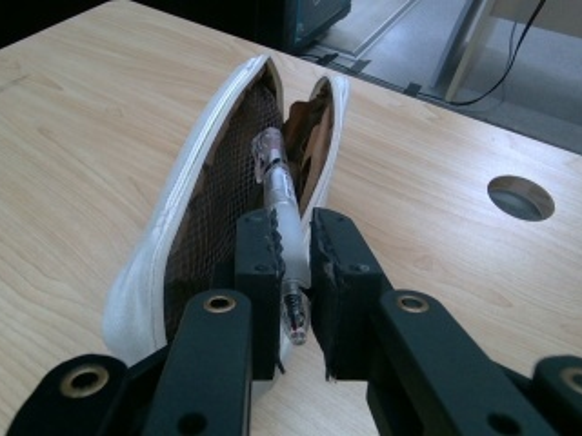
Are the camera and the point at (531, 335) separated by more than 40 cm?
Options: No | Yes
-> No
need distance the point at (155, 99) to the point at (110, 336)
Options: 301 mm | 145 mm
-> 301 mm
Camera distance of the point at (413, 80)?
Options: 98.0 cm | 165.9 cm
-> 165.9 cm
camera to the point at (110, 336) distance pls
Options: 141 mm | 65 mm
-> 141 mm
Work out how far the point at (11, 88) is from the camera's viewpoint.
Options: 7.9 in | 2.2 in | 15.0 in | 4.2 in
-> 15.0 in
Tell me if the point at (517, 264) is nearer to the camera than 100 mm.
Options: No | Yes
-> No
